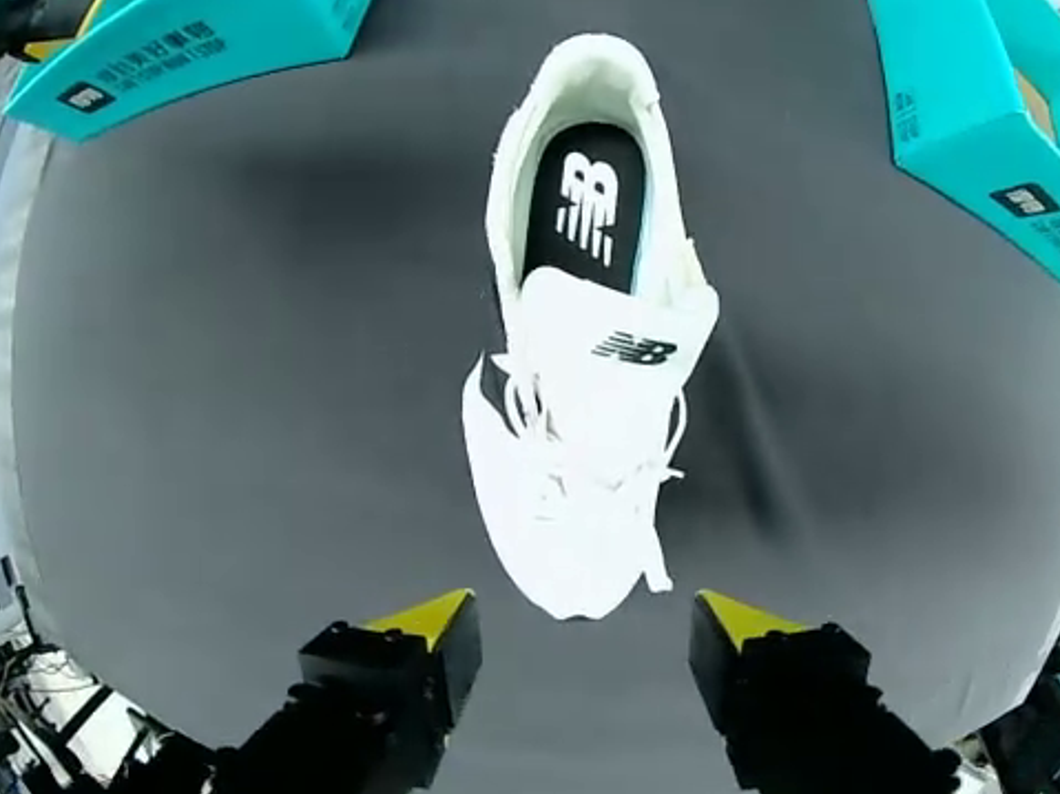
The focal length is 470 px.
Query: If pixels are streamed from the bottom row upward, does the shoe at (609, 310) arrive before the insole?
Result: Yes
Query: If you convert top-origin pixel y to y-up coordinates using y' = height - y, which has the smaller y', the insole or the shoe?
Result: The shoe
